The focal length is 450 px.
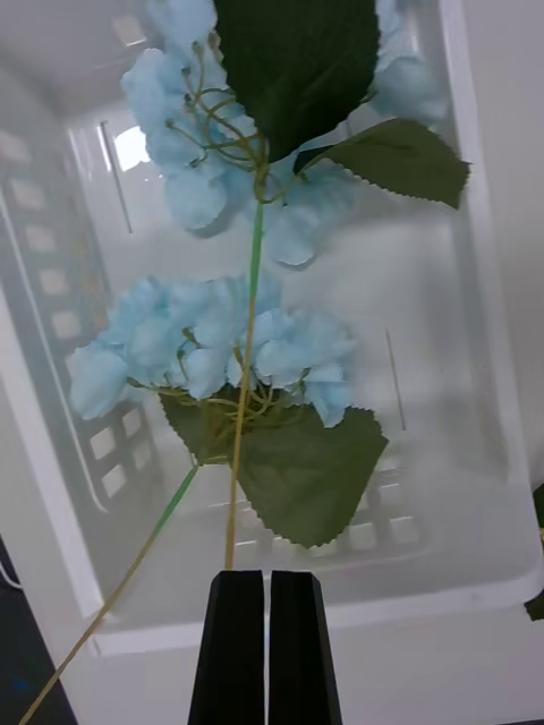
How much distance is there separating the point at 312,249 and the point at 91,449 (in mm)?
189

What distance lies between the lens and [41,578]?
0.381 meters

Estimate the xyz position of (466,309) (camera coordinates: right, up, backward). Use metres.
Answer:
(0.133, 0.036, -0.298)

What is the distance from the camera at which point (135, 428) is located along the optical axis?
1.030ft

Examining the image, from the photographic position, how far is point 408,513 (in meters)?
0.281

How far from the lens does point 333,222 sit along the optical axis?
29.7 cm

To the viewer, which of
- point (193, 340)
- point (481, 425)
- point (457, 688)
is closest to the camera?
point (193, 340)

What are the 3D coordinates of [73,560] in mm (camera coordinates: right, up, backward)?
(-108, -109, -242)

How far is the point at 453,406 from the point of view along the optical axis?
1.027 ft

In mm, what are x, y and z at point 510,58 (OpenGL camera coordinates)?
(153, 193, -279)

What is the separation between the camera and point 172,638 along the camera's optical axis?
0.239 m

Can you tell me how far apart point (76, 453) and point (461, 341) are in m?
0.256

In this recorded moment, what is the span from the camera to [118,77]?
0.925 feet

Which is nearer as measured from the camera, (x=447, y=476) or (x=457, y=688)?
(x=447, y=476)

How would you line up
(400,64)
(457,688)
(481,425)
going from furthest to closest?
(457,688), (481,425), (400,64)

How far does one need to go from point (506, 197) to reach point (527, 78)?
0.238ft

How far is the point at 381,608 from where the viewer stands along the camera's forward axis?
226mm

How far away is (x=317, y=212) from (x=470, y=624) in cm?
34.4

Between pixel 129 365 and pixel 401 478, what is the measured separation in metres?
0.207

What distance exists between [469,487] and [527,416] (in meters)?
0.076

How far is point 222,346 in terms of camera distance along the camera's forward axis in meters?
0.232

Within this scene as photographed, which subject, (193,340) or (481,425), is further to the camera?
(481,425)

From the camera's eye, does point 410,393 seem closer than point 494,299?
No
